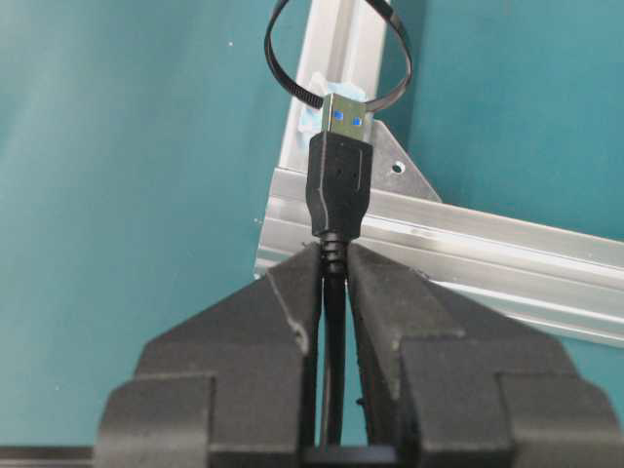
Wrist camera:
As seen in the photo, which lies farther from the camera: the surface at (178,72) or the surface at (559,299)?
the surface at (178,72)

From where this photo was taken, how far away is the surface at (17,409)? Report lengths in centimeters.
20.1 centimetres

which is nearer, the surface at (284,274) or the surface at (256,221)
the surface at (284,274)

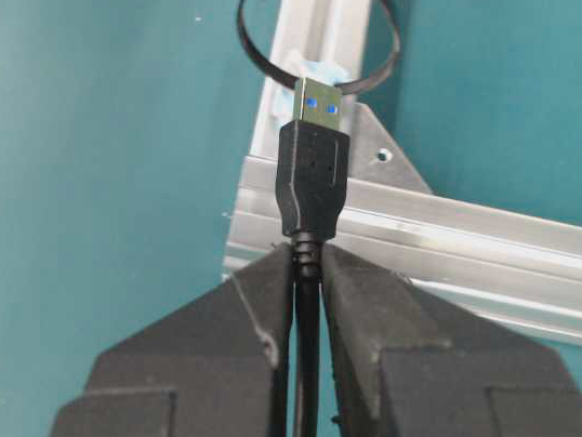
As seen in the photo, which lies farther from the camera: the surface at (308,66) or the surface at (569,82)?
the surface at (569,82)

From where this photo was taken, how far away is the surface at (18,381)? Report lengths in centimeters.
20.4 centimetres

which is nearer, the surface at (438,88) or the surface at (372,280)
the surface at (372,280)

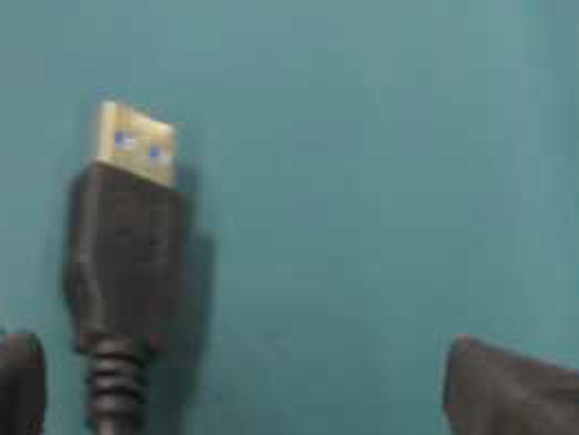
From where this photo was taken, how far away is the surface at (12,153)? Report lengths in centimeters.
20.1 centimetres

